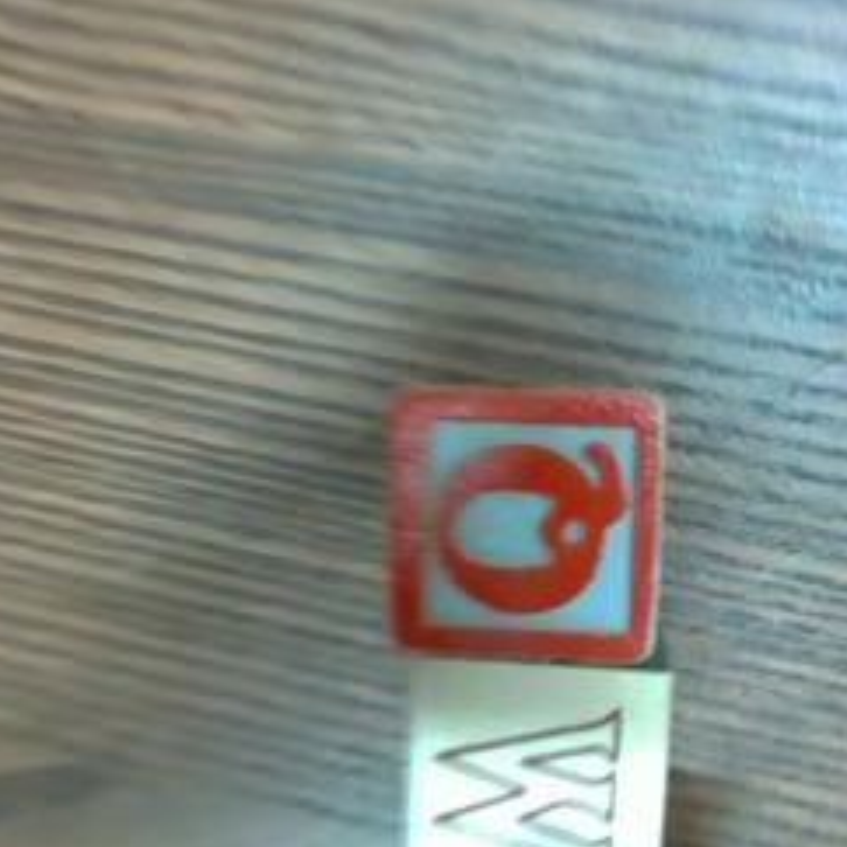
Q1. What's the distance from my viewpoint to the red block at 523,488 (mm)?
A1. Roughly 124 mm

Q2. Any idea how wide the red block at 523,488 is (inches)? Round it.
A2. Roughly 1 in

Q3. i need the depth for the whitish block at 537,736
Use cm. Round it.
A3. Roughly 13 cm

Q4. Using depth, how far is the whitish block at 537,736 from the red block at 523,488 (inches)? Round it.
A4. Roughly 1 in

